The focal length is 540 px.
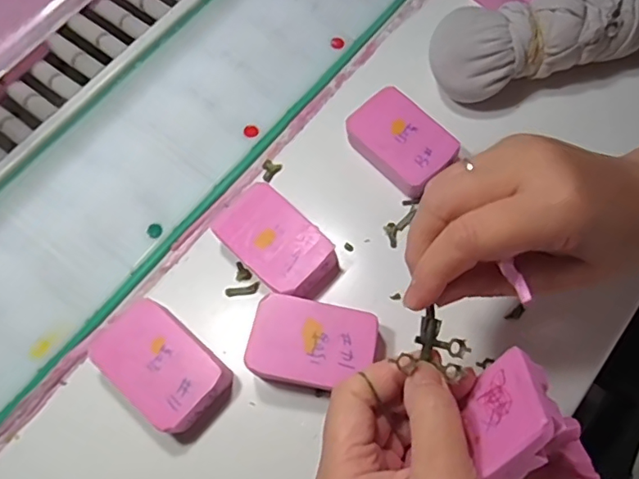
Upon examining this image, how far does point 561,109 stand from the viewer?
37.9 cm

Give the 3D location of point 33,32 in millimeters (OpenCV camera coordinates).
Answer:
(-157, -115, 323)

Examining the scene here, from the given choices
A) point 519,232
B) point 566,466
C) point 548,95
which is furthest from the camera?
point 548,95

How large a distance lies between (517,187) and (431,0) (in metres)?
0.273

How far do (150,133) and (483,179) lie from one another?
258 mm

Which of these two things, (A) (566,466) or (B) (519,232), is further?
(A) (566,466)

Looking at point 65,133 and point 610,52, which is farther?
point 65,133

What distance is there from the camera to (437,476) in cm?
19.3

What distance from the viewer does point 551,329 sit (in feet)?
1.025

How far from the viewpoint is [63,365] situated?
1.132ft

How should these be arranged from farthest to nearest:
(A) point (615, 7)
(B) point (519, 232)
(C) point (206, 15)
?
(C) point (206, 15), (A) point (615, 7), (B) point (519, 232)

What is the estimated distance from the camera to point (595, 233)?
0.684 feet

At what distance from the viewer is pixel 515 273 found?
0.705ft

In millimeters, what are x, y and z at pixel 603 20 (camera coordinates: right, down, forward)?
(186, -144, 334)

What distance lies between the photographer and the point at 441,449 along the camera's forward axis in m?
0.199

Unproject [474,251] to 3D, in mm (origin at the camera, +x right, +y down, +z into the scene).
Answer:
(62, 5, 208)

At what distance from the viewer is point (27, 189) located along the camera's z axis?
15.28 inches

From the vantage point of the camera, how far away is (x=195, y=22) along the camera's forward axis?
42.3 cm

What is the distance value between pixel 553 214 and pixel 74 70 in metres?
0.380

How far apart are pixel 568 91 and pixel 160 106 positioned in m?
0.295

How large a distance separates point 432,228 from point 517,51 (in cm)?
18.5

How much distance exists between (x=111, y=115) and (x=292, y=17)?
0.149 m

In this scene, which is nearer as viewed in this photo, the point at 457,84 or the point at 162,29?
the point at 457,84
